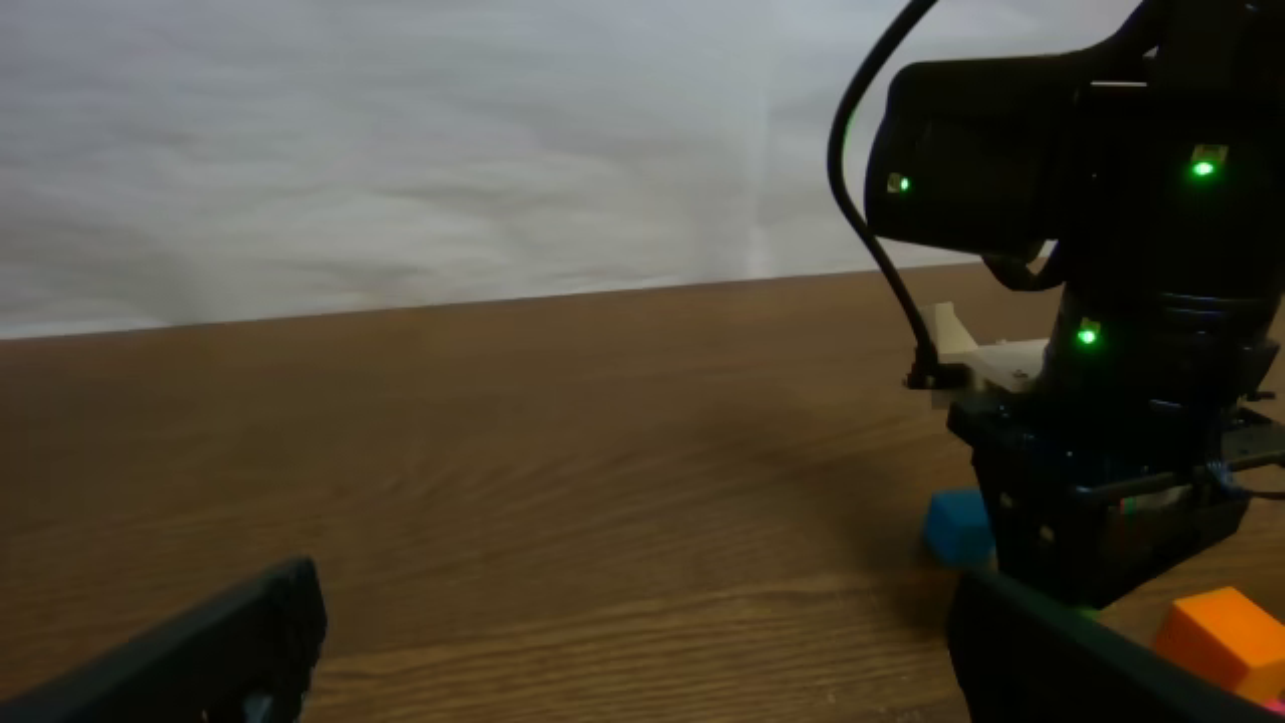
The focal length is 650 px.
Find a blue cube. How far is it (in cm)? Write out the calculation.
Pixel: (956, 525)
Opposite edges: (958, 491), (958, 567)
Size in pixels = 567 - 491 = 76 px
True size: about 3.9 cm
Depth = focal length * true size / size in pixels = 650 * 3.9 / 76 = 33.4 cm
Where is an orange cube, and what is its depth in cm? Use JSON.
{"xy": [1219, 635], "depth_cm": 23.4}
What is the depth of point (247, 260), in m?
0.58
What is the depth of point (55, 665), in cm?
28.8
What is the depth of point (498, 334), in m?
0.58
